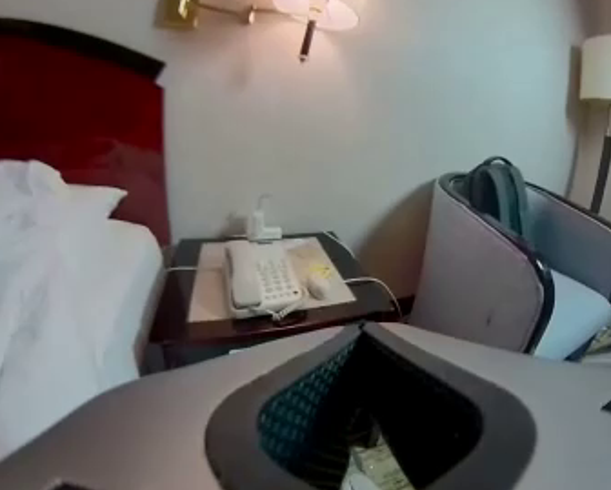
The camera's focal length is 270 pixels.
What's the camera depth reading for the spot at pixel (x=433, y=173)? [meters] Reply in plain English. I'd estimate 1.025 m.
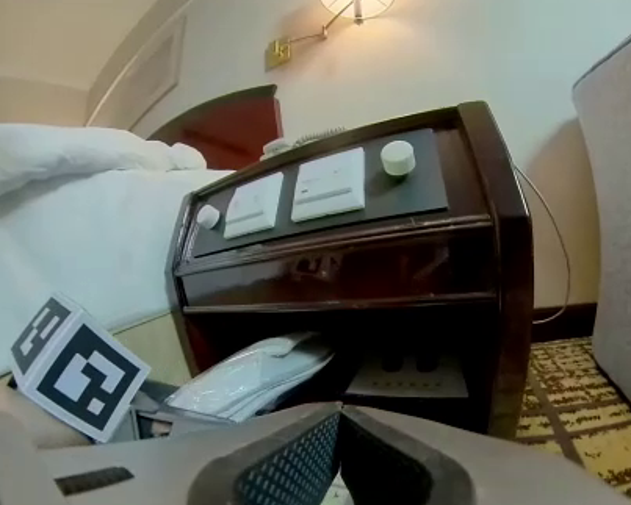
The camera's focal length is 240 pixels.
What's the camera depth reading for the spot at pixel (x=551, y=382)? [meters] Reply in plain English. I'd estimate 0.338 m.
